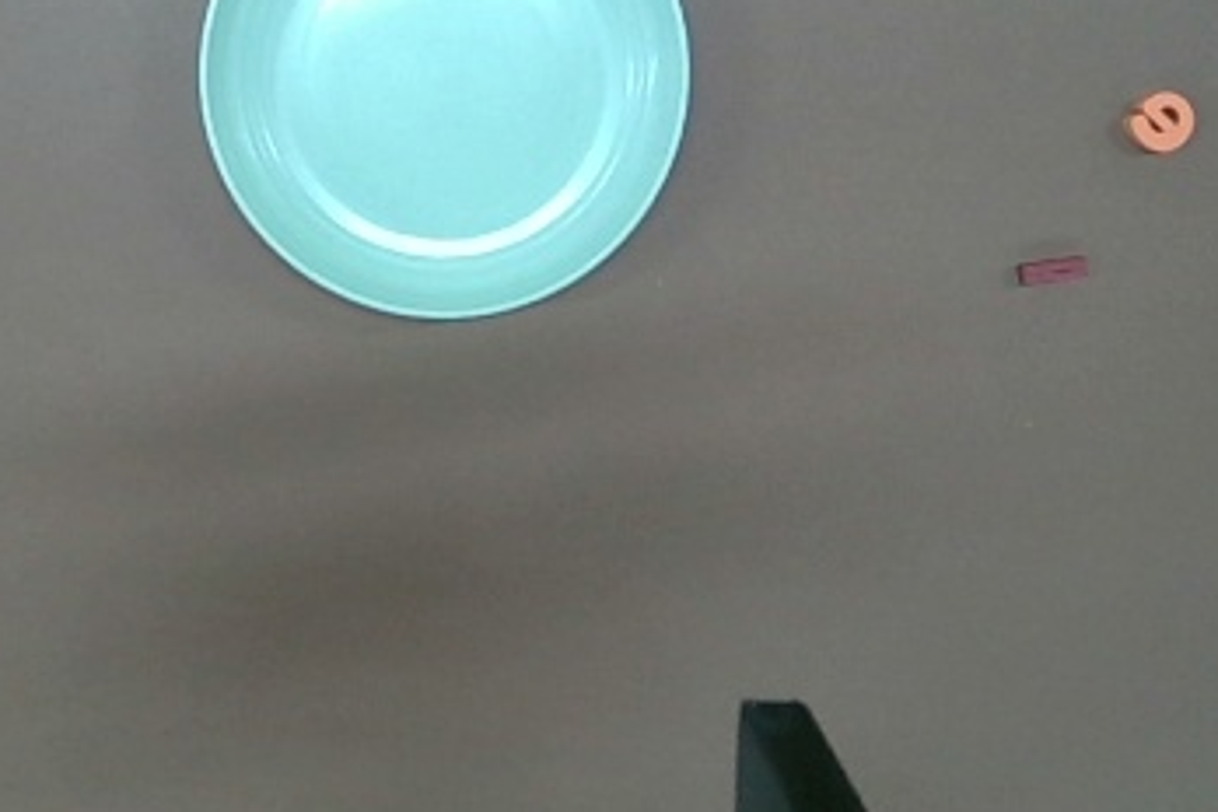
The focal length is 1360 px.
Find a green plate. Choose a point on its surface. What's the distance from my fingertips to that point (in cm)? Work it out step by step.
Where the fingertips would meet: pixel (342, 731), depth ≈ 16.4 cm
Green plate: pixel (442, 54), depth ≈ 56.4 cm
Forward = object depth - fingertip depth = 56.4 - 16.4 = 40.0 cm
Right of the fingertips ≈ 1.7 cm
Down from the fingertips ≈ -13.0 cm
Distance = sqrt(forward^2 + right^2 + down^2) = sqrt(40.0^2 + 1.7^2 + (-13.0)^2) = 42.1 cm
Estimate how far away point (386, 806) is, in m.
0.61
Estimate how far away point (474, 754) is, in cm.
60.9
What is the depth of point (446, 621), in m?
0.60
